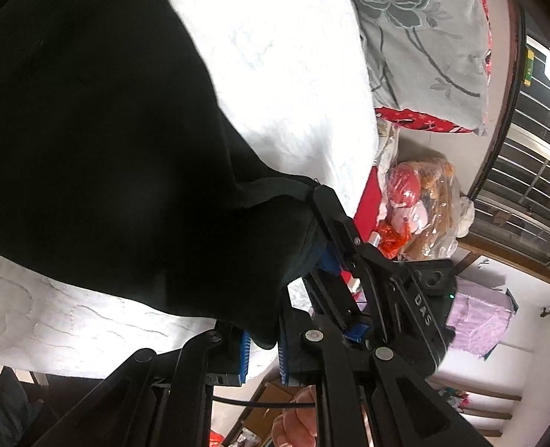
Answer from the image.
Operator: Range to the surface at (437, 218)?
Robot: 75.0 centimetres
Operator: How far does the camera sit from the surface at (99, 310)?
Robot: 8.9 centimetres
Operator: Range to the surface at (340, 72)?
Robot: 23.1 centimetres
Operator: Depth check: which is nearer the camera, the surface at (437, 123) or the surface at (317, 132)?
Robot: The surface at (317, 132)
